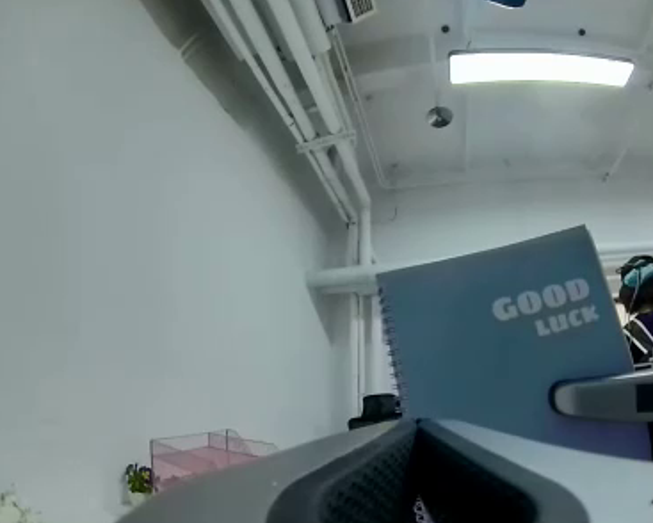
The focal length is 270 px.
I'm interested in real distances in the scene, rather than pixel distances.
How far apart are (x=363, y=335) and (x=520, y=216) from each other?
5.541ft

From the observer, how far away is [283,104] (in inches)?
54.59

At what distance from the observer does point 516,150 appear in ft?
6.342

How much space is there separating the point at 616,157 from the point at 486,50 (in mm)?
1899

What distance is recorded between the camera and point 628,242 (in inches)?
49.25

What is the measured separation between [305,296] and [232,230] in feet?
2.507

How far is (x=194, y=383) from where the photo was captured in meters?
1.076

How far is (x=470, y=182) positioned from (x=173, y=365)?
253.0 cm

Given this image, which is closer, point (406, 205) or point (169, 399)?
point (169, 399)

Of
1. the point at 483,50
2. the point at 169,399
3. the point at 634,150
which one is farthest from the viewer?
the point at 634,150

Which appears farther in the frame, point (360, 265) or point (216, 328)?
point (360, 265)

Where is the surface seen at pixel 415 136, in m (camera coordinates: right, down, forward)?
(0.701, -1.087, 2.109)

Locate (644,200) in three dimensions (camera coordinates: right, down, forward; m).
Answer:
(2.924, -0.715, 1.395)

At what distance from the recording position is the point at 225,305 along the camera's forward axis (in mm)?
1311

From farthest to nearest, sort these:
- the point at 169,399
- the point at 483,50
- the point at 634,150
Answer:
the point at 634,150 > the point at 483,50 > the point at 169,399

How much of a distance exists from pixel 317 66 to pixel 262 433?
1.939 meters

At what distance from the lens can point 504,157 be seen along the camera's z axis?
6.670 ft

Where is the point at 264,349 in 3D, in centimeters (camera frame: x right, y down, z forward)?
(-36.4, 48.6, 151.2)

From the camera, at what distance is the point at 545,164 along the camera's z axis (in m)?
1.951

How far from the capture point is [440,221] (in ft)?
7.112

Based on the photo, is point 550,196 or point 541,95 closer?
point 541,95

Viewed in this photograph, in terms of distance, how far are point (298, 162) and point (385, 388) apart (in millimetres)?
1791

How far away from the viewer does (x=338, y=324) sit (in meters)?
2.330
